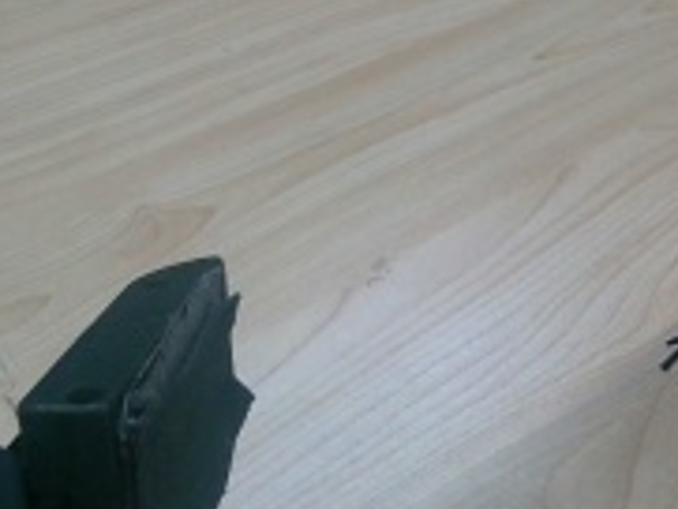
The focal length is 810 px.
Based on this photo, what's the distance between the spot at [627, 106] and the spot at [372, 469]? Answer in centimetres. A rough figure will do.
About 21 centimetres.
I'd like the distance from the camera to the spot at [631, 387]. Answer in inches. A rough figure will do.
About 10 inches.
